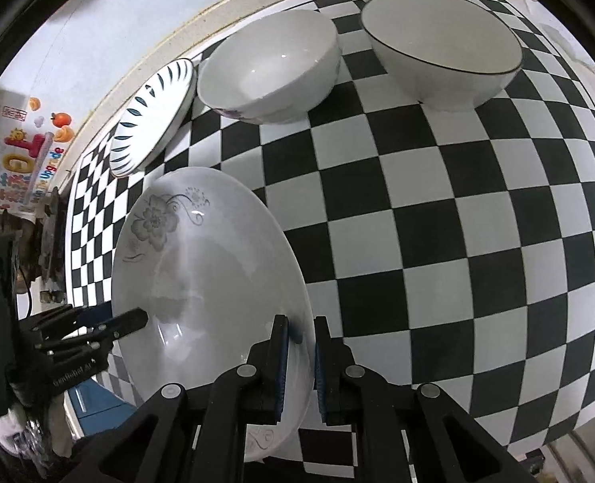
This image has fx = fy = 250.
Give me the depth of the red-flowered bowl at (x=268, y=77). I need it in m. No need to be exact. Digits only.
0.19
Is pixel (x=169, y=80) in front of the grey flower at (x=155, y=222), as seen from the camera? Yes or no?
No
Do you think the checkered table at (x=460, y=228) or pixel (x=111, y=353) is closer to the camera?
checkered table at (x=460, y=228)
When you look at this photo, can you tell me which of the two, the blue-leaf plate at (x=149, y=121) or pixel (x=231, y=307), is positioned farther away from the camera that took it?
blue-leaf plate at (x=149, y=121)
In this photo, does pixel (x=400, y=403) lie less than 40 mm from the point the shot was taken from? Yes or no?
No
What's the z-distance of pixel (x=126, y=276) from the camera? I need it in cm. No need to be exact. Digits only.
18
